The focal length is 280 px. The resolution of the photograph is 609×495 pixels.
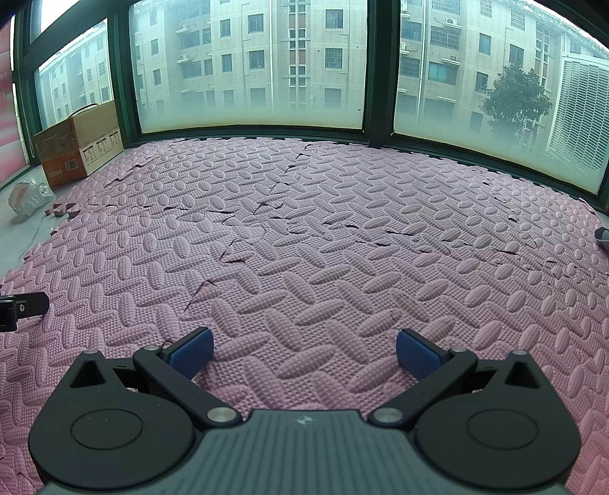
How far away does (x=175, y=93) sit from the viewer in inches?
20.92

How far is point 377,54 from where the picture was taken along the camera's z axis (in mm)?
375

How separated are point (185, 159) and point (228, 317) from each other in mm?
354

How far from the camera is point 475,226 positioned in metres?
0.260

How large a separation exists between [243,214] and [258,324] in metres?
0.142

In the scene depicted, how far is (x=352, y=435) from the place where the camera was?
1.89 inches

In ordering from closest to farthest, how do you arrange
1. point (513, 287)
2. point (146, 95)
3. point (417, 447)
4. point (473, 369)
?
point (417, 447)
point (473, 369)
point (513, 287)
point (146, 95)

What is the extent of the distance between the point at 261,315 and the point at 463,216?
24.4 cm

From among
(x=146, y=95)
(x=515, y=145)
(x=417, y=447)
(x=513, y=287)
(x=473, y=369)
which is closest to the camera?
(x=417, y=447)

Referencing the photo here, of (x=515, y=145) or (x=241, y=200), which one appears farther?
(x=515, y=145)

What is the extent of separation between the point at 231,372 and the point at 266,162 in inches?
12.48

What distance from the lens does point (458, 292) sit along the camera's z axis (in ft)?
0.617

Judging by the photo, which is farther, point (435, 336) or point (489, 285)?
point (489, 285)

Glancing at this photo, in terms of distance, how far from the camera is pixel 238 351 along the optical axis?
6.04 inches

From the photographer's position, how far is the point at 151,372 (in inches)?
2.70

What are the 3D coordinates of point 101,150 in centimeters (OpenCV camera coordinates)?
(-46.8, -26.2, 48.9)

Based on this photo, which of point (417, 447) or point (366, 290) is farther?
point (366, 290)

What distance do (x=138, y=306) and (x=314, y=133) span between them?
455 mm

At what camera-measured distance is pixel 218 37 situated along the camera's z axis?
432 mm

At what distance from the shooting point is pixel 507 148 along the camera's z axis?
433 mm

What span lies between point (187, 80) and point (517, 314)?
711mm

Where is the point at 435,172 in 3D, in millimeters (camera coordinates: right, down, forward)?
(196, -137, 375)

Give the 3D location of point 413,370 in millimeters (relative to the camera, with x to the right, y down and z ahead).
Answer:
(51, 50, 118)
